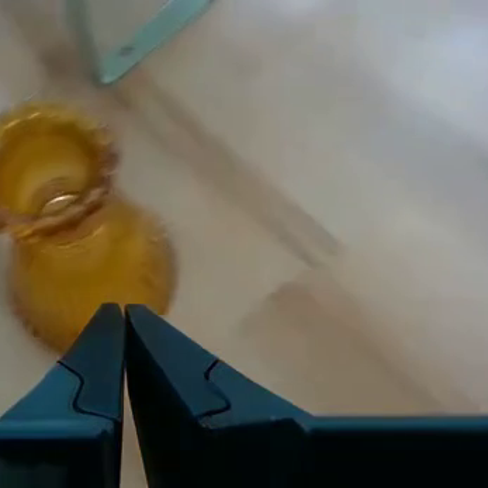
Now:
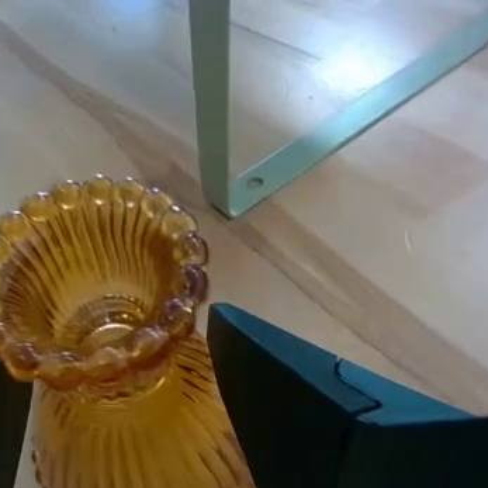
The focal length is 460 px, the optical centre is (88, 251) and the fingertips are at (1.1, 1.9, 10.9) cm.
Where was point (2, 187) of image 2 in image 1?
out of view
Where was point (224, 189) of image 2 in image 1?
[96, 61]
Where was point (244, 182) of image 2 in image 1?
[116, 51]
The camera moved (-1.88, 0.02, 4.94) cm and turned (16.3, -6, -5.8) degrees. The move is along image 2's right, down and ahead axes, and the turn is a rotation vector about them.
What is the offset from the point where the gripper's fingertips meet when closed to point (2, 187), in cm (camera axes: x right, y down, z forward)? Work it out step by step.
Match in image 1: out of view, so can't triangulate
Estimated depth ~ 22.3 cm
Right of the camera = (x - centre x) * depth / focal length = (2 - 88) * 22.3 / 460 = -4.2 cm
Down from the camera = (y - centre y) * depth / focal length = (187 - 251) * 22.3 / 460 = -3.1 cm
Offset = (right, down, depth) - fingertips = (-4.2, -3.1, 22.3) - (1.1, 1.9, 10.9) = (-5.3, -5.0, 11.4) cm
Would the fingertips close on that exact spot? no
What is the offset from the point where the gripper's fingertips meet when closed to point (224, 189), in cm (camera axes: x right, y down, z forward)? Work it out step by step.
Match in image 1: (96, 61)
Lens distortion: small
Without the rotation = (96, 61) rotated by (-16.3, 6, 5.8) degrees = (154, 204)
Parallax in x = 154 - 224 = -70 px
Pixels from centre = 154 - 88 = 66 px
Depth = (focal length * move right - pixels from centre * move ahead) / parallax = (460 * (-1.88) - 66 * 4.94) / (-70) = (-864.8 - 326.04) / (-70) = -1190.84 / (-70) = 17.0 cm
Right of the camera = (x - centre x) * depth / focal length = (224 - 88) * 17.0 / 460 = 5.0 cm
Down from the camera = (y - centre y) * depth / focal length = (189 - 251) * 17.0 / 460 = -2.3 cm
Offset = (right, down, depth) - fingertips = (5.0, -2.3, 17.0) - (1.1, 1.9, 10.9) = (3.9, -4.2, 6.1) cm
Would the fingertips close on that exact spot? no
